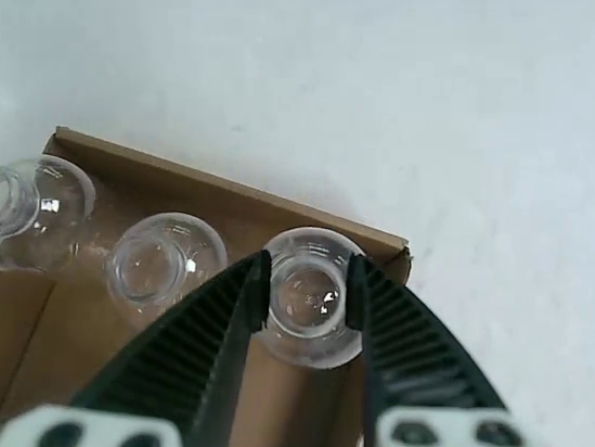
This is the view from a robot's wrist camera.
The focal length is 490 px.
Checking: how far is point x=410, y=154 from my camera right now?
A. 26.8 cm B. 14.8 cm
A
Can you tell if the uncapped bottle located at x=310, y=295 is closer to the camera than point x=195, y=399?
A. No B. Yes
A
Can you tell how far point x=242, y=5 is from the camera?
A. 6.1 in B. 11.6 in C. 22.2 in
B
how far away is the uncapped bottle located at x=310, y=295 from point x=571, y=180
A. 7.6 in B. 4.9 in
A
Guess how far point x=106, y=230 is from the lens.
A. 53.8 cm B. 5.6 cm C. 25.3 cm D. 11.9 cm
C
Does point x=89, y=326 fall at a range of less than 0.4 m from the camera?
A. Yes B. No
A
